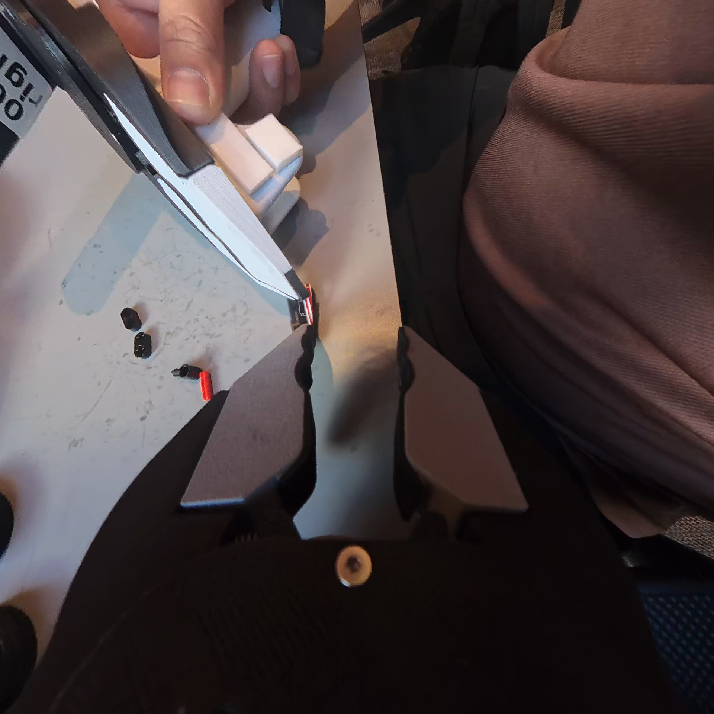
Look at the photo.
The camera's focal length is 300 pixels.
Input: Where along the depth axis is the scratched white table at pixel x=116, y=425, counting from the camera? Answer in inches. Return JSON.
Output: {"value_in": 6.5}
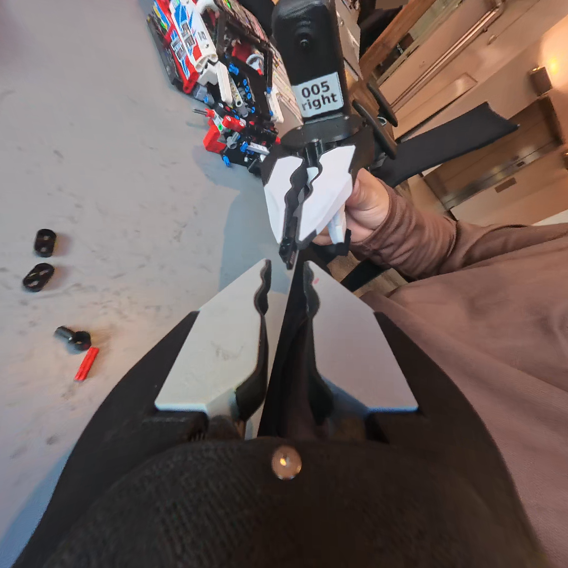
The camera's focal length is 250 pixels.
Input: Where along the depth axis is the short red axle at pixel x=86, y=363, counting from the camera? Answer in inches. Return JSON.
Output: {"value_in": 4.9}
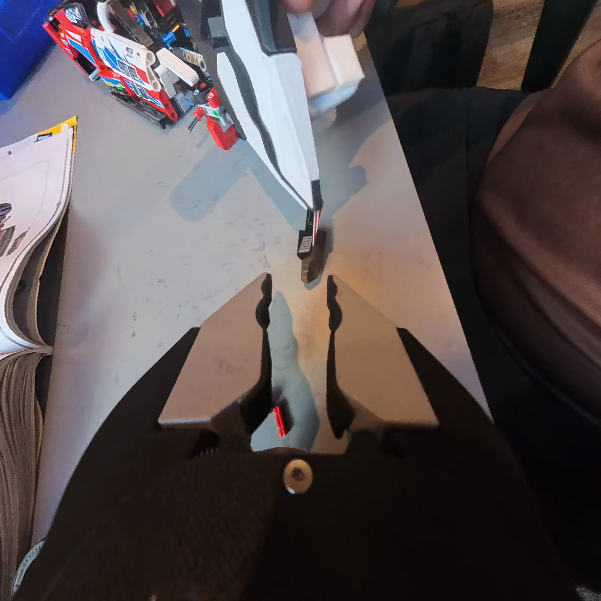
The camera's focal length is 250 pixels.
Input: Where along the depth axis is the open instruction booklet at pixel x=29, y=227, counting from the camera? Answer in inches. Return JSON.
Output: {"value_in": 8.8}
